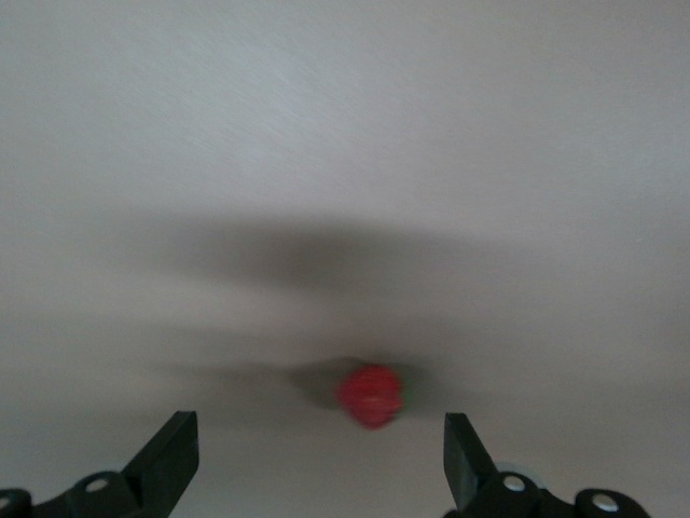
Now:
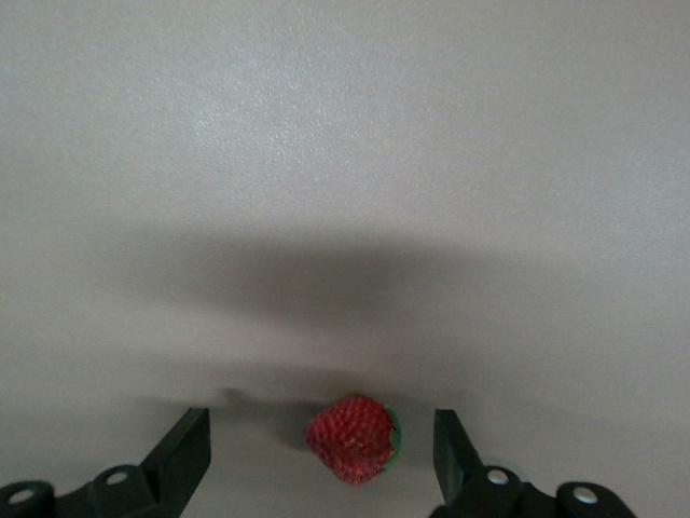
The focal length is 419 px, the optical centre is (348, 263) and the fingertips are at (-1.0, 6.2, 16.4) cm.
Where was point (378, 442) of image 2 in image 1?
[391, 399]
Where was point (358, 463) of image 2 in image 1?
[375, 416]
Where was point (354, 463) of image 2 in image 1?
[371, 416]
